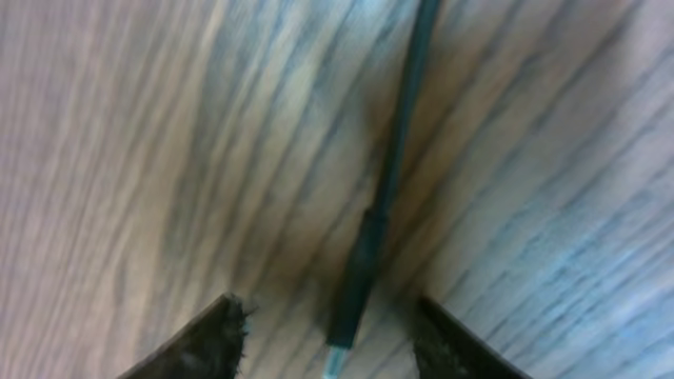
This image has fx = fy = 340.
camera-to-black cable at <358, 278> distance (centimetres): 9.8
